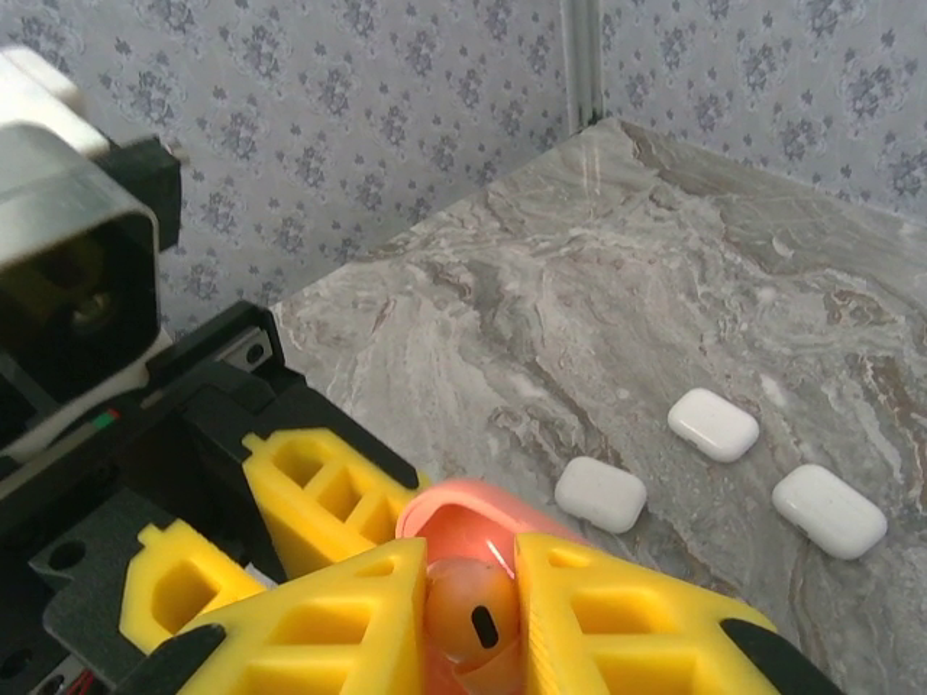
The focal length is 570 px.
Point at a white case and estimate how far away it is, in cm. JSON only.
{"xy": [813, 498], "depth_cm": 36.0}
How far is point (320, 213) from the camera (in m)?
0.699
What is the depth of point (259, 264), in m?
0.688
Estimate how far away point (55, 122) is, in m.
0.099
